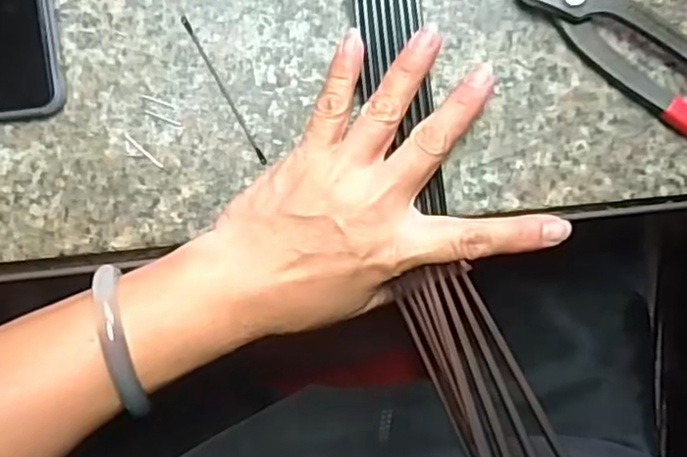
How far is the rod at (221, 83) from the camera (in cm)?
33.5
